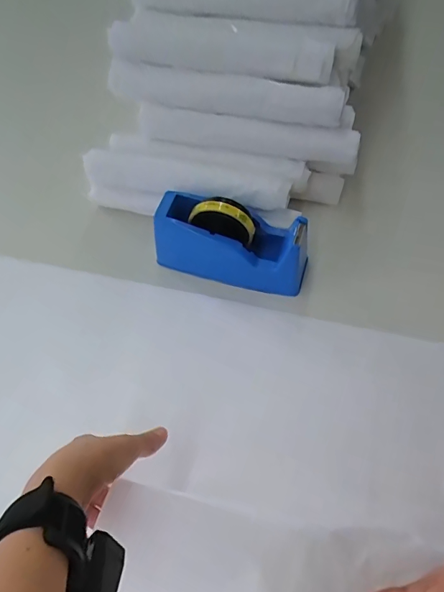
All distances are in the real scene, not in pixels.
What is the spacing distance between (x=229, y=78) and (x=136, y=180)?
0.588ft

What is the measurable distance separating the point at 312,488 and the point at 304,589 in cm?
11.1

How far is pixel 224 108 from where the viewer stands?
525mm

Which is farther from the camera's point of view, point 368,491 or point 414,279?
point 414,279

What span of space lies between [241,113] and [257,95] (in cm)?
2.9

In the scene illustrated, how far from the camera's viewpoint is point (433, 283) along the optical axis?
0.535 meters

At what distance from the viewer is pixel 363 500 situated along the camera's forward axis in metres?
0.430

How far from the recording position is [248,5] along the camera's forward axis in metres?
0.506

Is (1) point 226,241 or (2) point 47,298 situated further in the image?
(2) point 47,298

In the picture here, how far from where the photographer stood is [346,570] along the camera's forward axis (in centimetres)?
35.2

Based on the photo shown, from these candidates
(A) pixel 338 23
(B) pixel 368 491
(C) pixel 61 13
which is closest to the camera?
(B) pixel 368 491

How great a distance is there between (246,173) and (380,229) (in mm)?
205

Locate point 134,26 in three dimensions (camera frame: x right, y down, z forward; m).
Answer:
(-0.109, -0.335, 0.522)

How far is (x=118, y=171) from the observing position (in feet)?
1.900

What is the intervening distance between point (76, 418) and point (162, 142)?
369 millimetres

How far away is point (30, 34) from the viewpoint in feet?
4.443

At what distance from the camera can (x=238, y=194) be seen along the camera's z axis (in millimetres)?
548

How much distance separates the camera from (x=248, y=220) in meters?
0.493

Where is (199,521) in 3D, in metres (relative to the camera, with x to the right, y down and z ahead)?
(-0.018, 0.182, 0.339)

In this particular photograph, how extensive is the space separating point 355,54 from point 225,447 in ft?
1.549

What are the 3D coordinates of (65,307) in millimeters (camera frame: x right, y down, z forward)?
(-206, 16, 551)

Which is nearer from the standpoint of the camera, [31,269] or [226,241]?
[226,241]

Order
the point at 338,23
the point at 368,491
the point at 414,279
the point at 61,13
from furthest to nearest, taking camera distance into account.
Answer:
the point at 61,13, the point at 414,279, the point at 338,23, the point at 368,491
